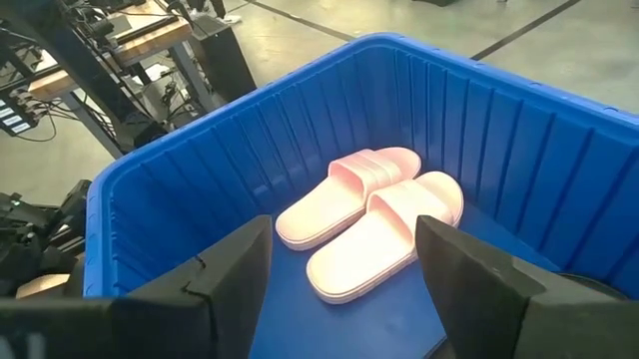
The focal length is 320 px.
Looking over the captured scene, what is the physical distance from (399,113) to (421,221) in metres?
0.435

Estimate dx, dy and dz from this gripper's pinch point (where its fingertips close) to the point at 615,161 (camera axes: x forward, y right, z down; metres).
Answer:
(0.151, 0.231, -0.034)

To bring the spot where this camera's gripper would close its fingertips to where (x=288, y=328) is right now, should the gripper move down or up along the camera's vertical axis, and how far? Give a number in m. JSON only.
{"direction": "down", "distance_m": 0.171}

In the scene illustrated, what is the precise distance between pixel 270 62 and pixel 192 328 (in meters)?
3.029

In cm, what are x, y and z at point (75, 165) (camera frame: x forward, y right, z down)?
(246.5, -188.0, -11.2)

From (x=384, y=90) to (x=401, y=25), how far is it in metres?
2.637

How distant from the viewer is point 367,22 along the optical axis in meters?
2.979

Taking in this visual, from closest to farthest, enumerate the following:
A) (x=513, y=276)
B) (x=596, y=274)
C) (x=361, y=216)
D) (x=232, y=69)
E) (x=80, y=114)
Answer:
(x=513, y=276) → (x=596, y=274) → (x=361, y=216) → (x=80, y=114) → (x=232, y=69)

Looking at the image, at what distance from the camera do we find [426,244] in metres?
0.098

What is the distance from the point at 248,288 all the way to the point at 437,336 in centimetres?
35.3

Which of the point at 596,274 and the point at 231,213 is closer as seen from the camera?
the point at 596,274

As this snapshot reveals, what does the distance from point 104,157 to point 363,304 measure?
2.657m

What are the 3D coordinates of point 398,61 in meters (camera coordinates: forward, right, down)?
(0.450, 0.111, -0.166)

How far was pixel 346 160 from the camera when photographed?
525 mm

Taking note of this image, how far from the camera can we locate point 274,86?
0.438m

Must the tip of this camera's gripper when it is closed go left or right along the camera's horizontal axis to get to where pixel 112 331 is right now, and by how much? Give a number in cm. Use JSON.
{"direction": "left", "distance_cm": 3.3}

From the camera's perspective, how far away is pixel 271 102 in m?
0.446

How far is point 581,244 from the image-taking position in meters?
0.331

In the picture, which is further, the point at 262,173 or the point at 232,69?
the point at 232,69

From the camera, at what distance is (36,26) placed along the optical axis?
41.4 cm

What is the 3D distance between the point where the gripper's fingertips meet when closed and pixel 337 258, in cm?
33.7

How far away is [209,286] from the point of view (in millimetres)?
61

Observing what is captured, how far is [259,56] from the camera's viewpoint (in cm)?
300.3

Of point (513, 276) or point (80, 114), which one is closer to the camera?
point (513, 276)

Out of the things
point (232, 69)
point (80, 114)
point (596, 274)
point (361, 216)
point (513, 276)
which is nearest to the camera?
point (513, 276)

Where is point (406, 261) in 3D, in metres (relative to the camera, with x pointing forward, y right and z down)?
(0.417, 0.113, 0.106)

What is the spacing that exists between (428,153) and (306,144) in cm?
19.0
